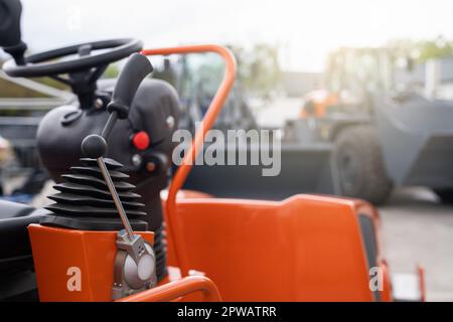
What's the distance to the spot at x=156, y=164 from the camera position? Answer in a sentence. From the viewpoint of this photo, the spot at x=156, y=164 is 7 feet away.
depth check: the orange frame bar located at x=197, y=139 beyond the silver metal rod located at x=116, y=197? Yes
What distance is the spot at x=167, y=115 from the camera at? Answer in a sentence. The spot at x=167, y=115 has a depth from the camera of 7 feet.
